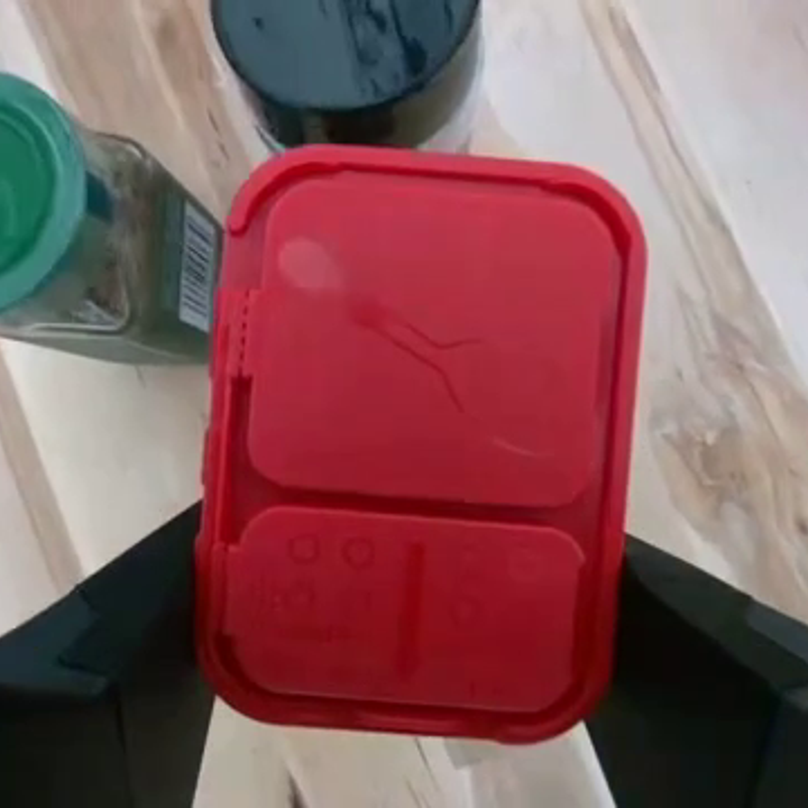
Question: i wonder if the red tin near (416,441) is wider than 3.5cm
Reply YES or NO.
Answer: YES.

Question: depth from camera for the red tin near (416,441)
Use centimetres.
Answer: Around 7.9cm.

